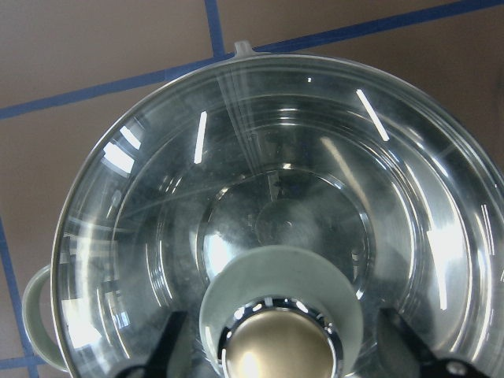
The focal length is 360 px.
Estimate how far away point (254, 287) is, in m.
0.141
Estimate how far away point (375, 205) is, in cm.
25.3
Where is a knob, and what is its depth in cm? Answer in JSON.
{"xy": [283, 346], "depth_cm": 12.5}
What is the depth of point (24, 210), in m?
0.342
